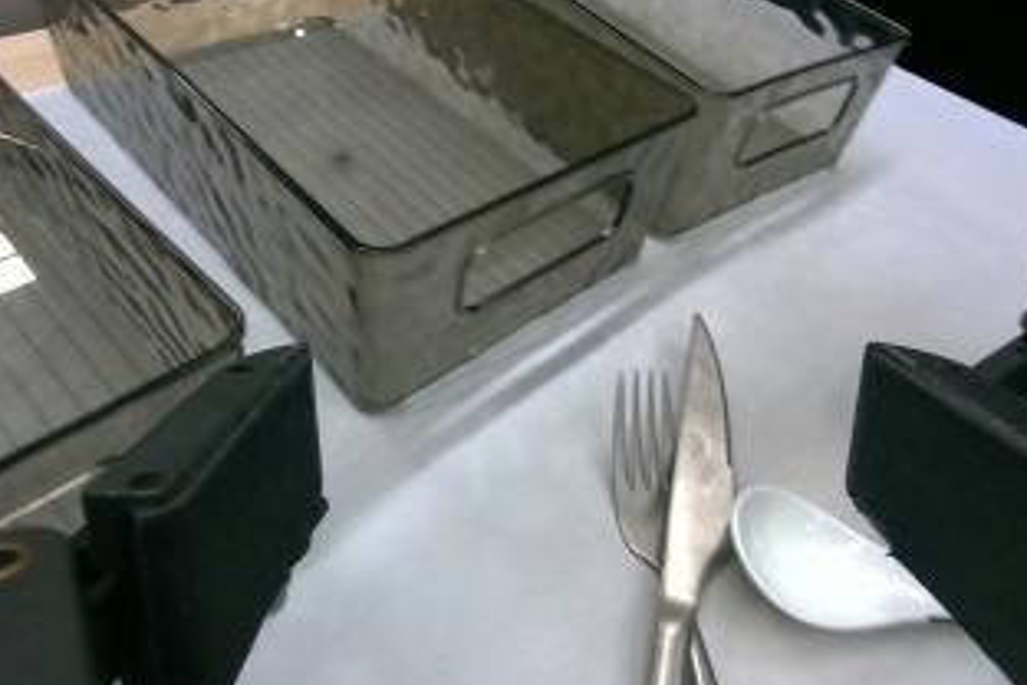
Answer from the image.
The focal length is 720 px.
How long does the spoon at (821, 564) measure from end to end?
6 centimetres
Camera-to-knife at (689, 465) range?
24 centimetres
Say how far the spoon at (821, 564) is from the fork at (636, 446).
7 centimetres
